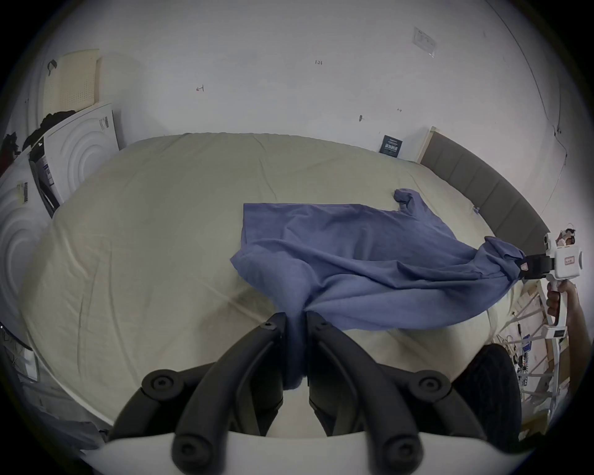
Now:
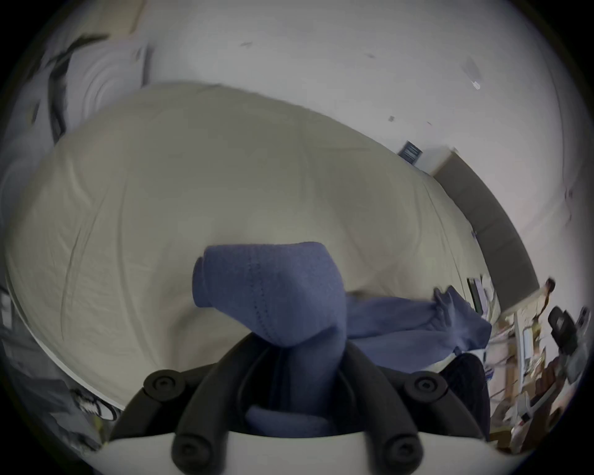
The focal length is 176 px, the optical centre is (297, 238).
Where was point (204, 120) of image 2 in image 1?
[182, 163]
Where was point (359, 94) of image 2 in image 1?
[327, 101]
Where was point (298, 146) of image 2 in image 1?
[273, 170]
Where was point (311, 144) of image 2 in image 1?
[286, 165]
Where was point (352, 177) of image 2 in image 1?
[331, 189]
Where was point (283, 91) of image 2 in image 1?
[254, 116]
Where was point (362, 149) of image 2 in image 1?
[340, 156]
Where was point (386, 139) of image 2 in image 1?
[363, 140]
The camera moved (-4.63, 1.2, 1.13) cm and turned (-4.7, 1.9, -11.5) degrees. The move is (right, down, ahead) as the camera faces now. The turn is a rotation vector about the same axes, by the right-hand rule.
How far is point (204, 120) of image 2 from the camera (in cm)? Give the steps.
In image 1: (182, 163)
Lens distortion: too large to triangulate
Estimated depth ~ 44.0 cm
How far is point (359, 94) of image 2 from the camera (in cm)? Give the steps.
In image 1: (327, 101)
Lens distortion: too large to triangulate
Estimated depth ~ 77.9 cm
